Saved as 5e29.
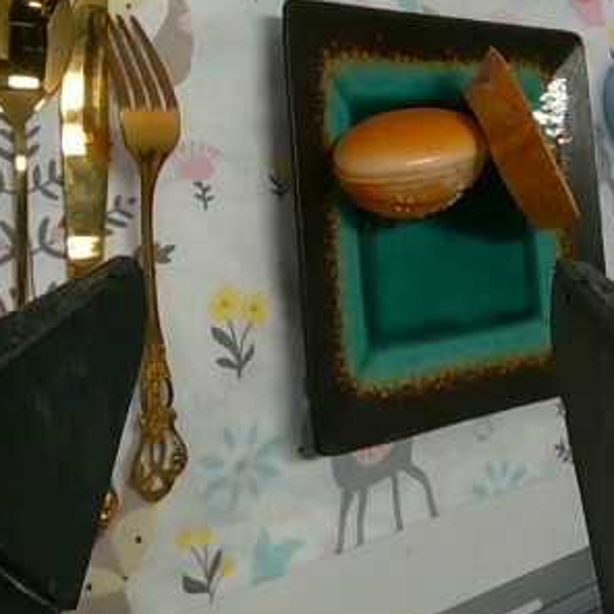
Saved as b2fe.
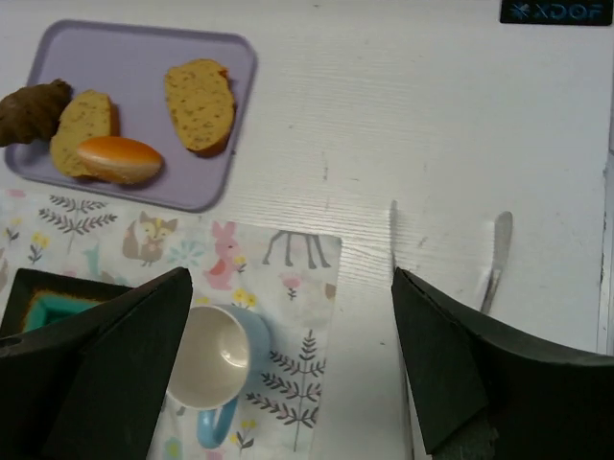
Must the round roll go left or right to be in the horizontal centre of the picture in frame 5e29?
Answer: left
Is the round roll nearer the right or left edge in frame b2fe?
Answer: left
